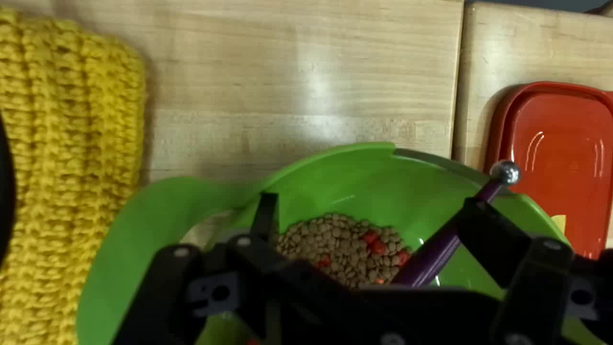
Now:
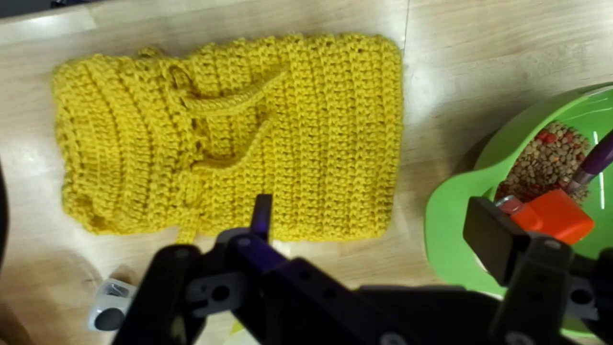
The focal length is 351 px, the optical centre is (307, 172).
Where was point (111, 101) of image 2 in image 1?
out of view
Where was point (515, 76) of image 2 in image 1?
[325, 146]
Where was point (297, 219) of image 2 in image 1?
out of view
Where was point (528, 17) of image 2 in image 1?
[349, 72]
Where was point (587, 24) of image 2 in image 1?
[420, 99]
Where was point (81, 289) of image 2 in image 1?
out of view
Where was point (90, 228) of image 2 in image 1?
out of view
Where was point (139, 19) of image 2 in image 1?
out of view
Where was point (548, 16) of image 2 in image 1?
[374, 76]
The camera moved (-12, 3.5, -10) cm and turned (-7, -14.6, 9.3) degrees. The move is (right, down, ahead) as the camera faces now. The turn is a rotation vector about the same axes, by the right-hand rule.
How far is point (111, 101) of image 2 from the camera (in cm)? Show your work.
Match in image 1: out of view, so can't triangulate
Estimated depth: about 27.3 cm
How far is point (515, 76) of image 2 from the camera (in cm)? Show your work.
Match in image 1: (325, 146)
Lens distortion: small
Without the rotation = (325, 146) rotated by (7, 14.6, -9.3) degrees = (410, 90)
Parallax in x = 410 - 515 = -105 px
Pixels from centre = 410 - 307 = 103 px
Depth = (focal length * move right - pixels from centre * move ahead) / parallax = (351 * (-12) - 103 * (-10)) / (-105) = (-4212 - (-1030)) / (-105) = -3182 / (-105) = 30.3 cm
